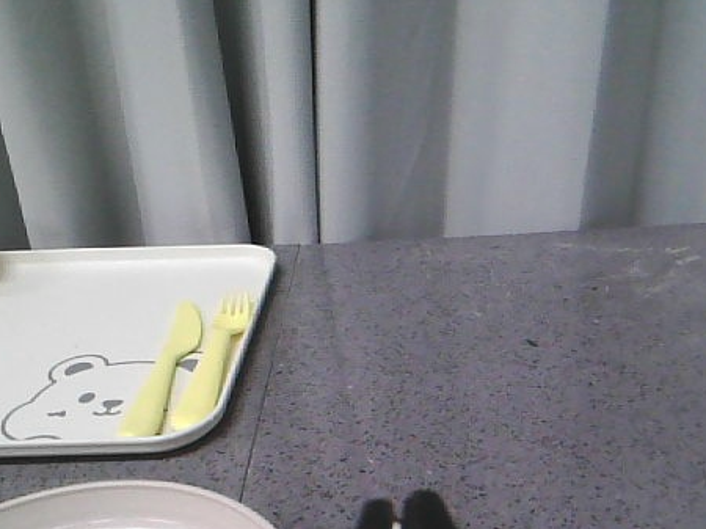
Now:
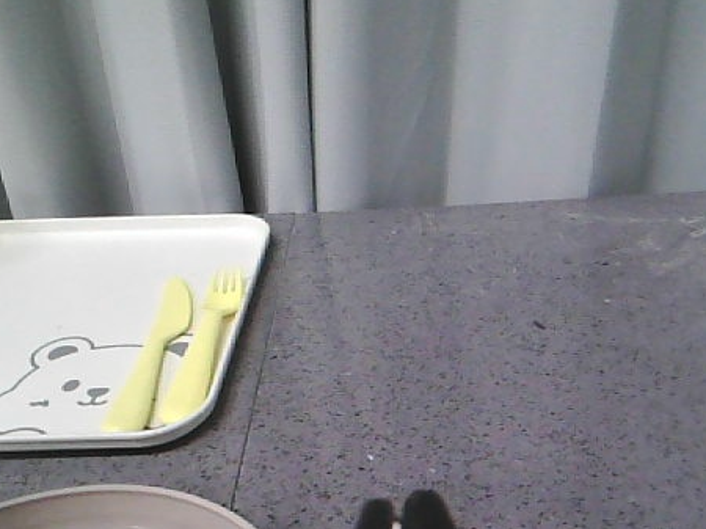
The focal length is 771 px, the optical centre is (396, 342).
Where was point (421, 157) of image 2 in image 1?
[419, 192]
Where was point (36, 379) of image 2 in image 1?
[54, 392]
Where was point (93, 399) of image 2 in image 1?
[108, 410]
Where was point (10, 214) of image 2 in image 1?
[28, 245]
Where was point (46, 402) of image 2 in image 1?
[63, 413]
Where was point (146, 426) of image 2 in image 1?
[158, 432]
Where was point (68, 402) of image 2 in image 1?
[84, 413]
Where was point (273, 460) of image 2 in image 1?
[279, 464]
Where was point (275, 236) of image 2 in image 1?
[281, 264]
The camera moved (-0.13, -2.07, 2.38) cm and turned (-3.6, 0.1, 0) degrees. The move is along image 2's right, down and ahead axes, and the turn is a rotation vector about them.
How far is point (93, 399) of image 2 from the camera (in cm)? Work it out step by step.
Match in image 1: (108, 410)
Lens distortion: small
Without the rotation = (108, 410) rotated by (3.6, -0.1, 0) degrees = (107, 361)
Shift in y = 361 − 399 = -38 px
Pixels from centre = 361 − 342 = 19 px
Depth = (focal length × move down − pixels from centre × move ahead) ÷ shift = (771 × (-2.07) − 19 × 2.38) ÷ (-38) = (-1595.97 − 45.22) ÷ (-38) = -1641.19 ÷ (-38) = 43.2 cm
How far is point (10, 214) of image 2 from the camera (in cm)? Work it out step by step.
Match in image 1: (28, 245)
Lens distortion: small
Without the rotation = (28, 245) rotated by (3.6, -0.1, 0) degrees = (23, 195)
Shift in y = 195 − 214 = -19 px
Pixels from centre = 195 − 342 = -147 px
Depth = (focal length × move down − pixels from centre × move ahead) ÷ shift = (771 × (-2.07) − (-147) × 2.38) ÷ (-19) = (-1595.97 − (-349.86)) ÷ (-19) = -1246.11 ÷ (-19) = 65.6 cm
